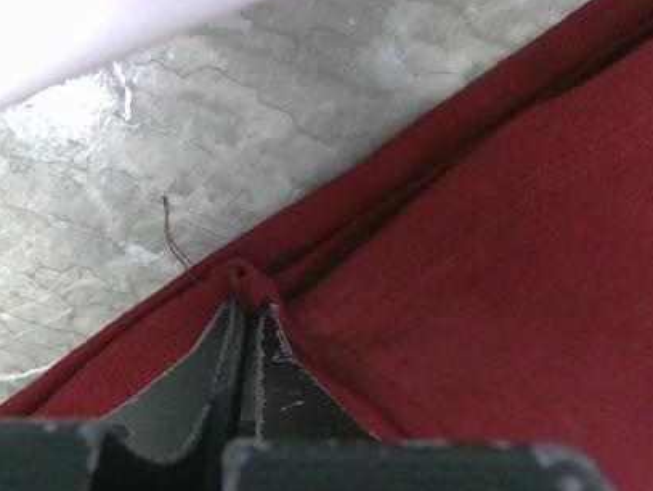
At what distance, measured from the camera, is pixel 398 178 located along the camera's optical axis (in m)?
0.141

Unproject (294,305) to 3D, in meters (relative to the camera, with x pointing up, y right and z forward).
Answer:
(-0.014, -0.008, 0.152)

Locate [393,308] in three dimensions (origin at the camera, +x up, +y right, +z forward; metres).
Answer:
(-0.016, 0.016, 0.156)

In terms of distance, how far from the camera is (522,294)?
6.33 inches

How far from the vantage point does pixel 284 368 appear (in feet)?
0.330

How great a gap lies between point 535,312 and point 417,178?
0.168ft

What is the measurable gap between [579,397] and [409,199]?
8.6cm

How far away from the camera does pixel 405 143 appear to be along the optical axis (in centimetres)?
13.8

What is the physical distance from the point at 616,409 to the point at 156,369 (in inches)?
5.23

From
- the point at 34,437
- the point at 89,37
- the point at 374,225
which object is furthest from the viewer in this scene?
the point at 374,225

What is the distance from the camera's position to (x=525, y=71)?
134mm

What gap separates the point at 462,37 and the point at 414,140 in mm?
23

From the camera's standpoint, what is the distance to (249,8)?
0.120 metres

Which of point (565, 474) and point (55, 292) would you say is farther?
point (55, 292)

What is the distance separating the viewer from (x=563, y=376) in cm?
17.9

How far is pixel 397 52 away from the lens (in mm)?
129

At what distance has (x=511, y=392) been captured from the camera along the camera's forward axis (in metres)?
0.179

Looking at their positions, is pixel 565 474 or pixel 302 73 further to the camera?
pixel 302 73

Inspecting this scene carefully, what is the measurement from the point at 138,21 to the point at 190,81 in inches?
0.59

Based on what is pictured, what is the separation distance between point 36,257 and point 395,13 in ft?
0.313

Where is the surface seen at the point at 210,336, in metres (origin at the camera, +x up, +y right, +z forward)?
(-0.017, -0.022, 0.117)

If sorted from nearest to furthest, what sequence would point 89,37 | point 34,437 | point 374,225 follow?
point 34,437
point 89,37
point 374,225

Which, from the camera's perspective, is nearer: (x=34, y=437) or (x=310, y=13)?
(x=34, y=437)
